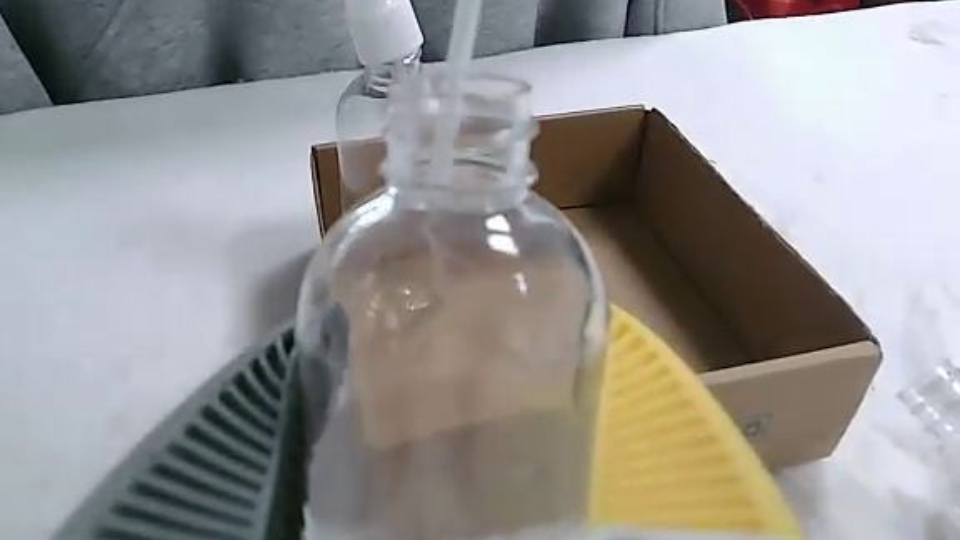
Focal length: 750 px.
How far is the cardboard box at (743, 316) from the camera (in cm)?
28.9
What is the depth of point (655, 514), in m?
0.082
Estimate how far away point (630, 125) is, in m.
0.348
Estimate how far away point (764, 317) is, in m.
0.281
